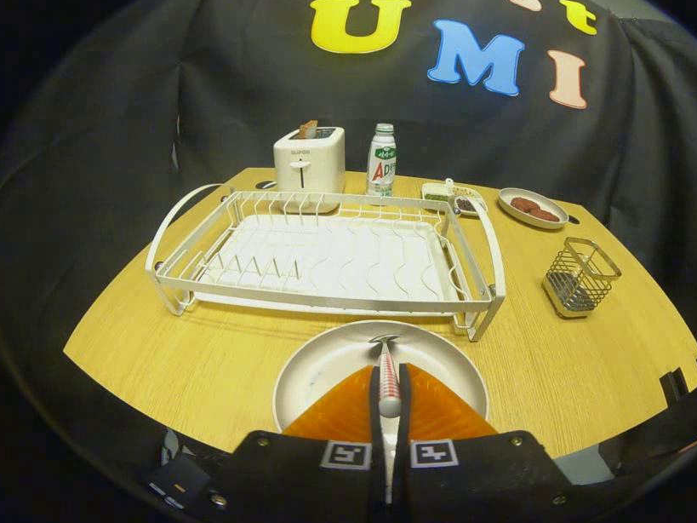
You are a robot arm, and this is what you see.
> depth of the little box at (x=441, y=192)
Tell me briefly.
66.1 cm, roughly.
> closest to cam between the small bottle at (x=380, y=159) and the dish rack at (x=327, y=257)? Answer in a sentence.
That's the dish rack.
> how about the white toaster at (x=308, y=163), is it farther than 80 cm from the camera
Reply YES or NO.
NO
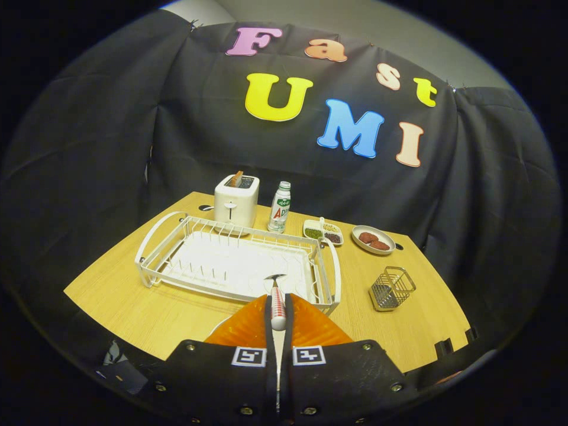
> depth of the surface at (x=234, y=134)
Tell me briefly.
87.4 cm, roughly.
> closest to cam between the surface at (x=206, y=155) and the surface at (x=146, y=229)? Answer in a sentence.
That's the surface at (x=146, y=229).
> how about the surface at (x=136, y=173), is it farther than 190 cm from the camera
Reply YES or NO.
NO
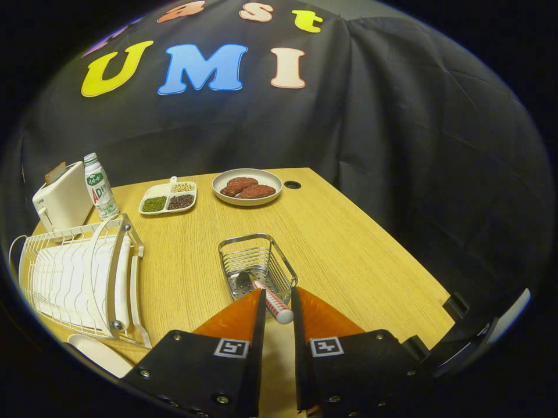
> depth of the surface at (x=153, y=335)
Tell me briefly.
16.1 cm, roughly.
> closest to cam between the surface at (x=166, y=100) and the surface at (x=329, y=83)? Answer in a sentence.
That's the surface at (x=166, y=100).
> how about the surface at (x=142, y=289), is it farther than 10 cm from the camera
Reply YES or NO.
YES
